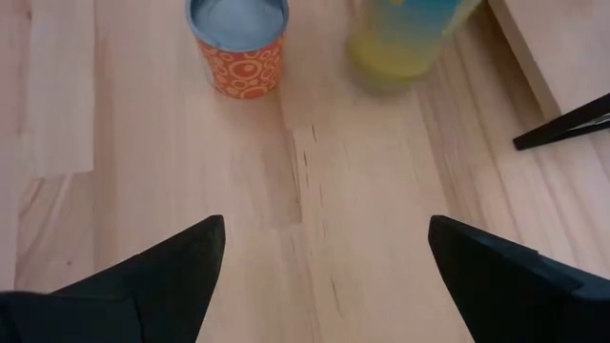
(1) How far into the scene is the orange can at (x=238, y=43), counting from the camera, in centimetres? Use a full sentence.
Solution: The z-distance from the camera to the orange can at (x=238, y=43) is 19.6cm.
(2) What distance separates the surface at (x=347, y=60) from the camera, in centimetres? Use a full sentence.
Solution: Looking through the camera, the surface at (x=347, y=60) is about 26.1cm away.
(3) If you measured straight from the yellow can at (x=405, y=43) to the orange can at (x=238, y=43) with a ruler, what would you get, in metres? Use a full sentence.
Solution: The orange can at (x=238, y=43) lies at a distance from the yellow can at (x=405, y=43) of about 0.109m.
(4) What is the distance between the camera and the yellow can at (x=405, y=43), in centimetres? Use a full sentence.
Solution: The camera is separated from the yellow can at (x=405, y=43) by 20.3cm.
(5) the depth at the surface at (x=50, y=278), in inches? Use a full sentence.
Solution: From where the picture was taken, the surface at (x=50, y=278) is about 7.6in away.
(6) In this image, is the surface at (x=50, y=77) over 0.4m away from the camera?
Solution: no
